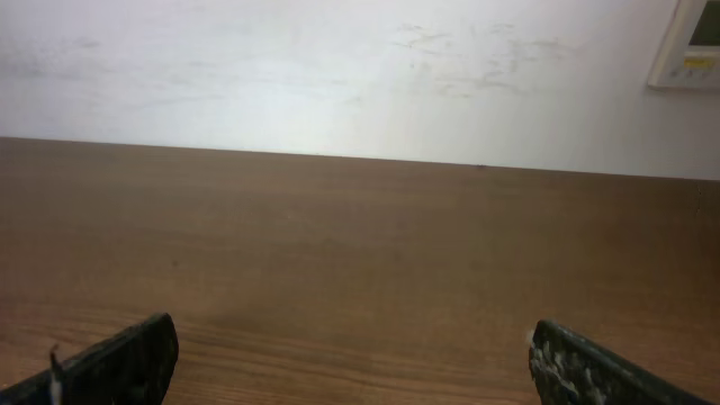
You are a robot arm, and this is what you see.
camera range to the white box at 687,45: 0.488 m
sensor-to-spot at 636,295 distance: 0.351 m
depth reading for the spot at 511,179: 0.571 m
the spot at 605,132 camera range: 0.564 m
